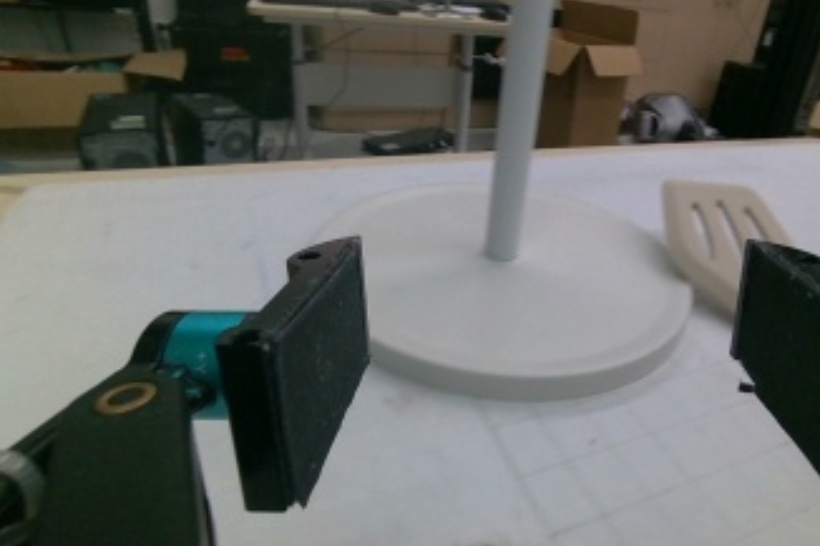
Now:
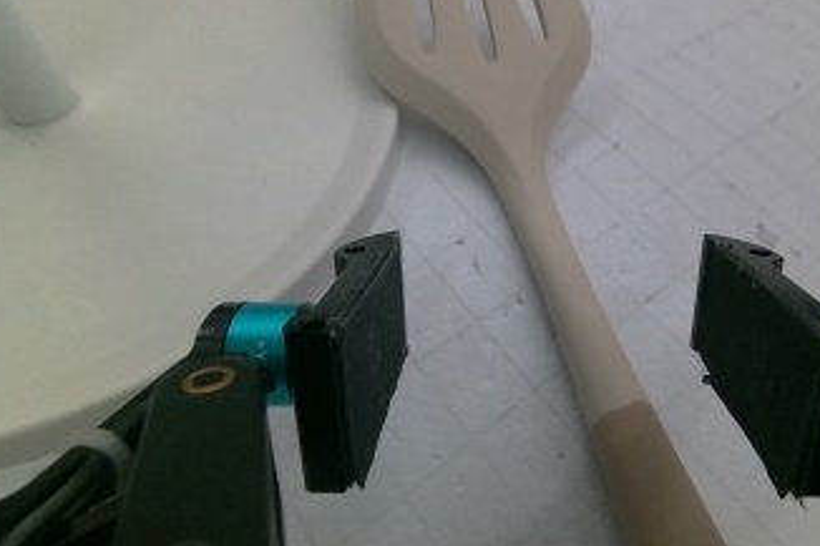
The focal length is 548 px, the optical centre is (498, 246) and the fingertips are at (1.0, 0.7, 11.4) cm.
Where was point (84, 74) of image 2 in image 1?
[522, 240]
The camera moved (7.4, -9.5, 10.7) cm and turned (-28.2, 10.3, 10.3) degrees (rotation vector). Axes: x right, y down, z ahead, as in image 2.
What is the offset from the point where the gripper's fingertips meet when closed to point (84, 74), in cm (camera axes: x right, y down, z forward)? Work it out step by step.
Match in image 1: (522, 240)
Lens distortion: small
With the camera's turn undone = (522, 240) rotated by (28.2, -10.3, -10.3) degrees = (389, -52)
Parallax in x = 389 - 84 = 305 px
Pixels from centre = 389 - 498 = -109 px
Depth = (focal length * move right - pixels from centre * move ahead) / parallax = (548 * 7.4 - (-109) * 10.7) / 305 = (4055.2 - (-1166.3)) / 305 = 5221.5 / 305 = 17.1 cm
Right of the camera ~ -13.1 cm
Down from the camera ~ -5.4 cm
From the fingertips = (right, down, depth) - fingertips = (-13.1, -5.4, 17.1) - (1.0, 0.7, 11.4) = (-14.1, -6.1, 5.7) cm
Would closing now pinch that exact spot? no
